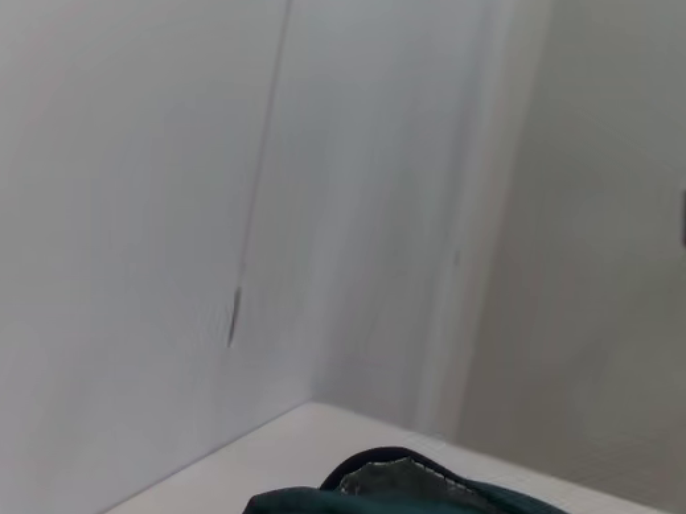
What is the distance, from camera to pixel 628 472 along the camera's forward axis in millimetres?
1565

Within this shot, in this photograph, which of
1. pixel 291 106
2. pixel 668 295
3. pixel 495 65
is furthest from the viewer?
pixel 668 295

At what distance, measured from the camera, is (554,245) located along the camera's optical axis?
63.04 inches

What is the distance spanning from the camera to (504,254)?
164.4 centimetres

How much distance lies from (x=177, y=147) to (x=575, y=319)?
1.21 metres

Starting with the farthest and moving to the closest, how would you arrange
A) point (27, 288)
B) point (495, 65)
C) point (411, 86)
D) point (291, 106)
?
point (495, 65) → point (411, 86) → point (291, 106) → point (27, 288)

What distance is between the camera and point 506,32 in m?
1.28

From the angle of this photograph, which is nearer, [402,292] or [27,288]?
[27,288]

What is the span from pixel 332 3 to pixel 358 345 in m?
0.45

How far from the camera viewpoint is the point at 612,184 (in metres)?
1.55

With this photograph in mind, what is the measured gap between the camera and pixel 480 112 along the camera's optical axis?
1.25 metres

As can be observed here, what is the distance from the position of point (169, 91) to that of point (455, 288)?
950mm

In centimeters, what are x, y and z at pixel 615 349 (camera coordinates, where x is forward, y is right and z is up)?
(156.2, 51.5, -17.5)

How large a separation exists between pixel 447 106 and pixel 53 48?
0.74 m

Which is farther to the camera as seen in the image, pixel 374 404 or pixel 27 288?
pixel 374 404

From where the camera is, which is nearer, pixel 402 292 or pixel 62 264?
pixel 62 264

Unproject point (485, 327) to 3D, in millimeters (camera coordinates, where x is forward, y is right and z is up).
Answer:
(1669, 292, -144)

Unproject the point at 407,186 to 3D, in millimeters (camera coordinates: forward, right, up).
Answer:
(1013, 81, 88)

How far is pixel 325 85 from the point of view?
0.72 meters

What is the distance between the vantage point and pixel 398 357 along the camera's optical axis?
117.4 cm

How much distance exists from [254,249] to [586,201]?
1.05 m

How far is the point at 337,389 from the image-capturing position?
0.97 m
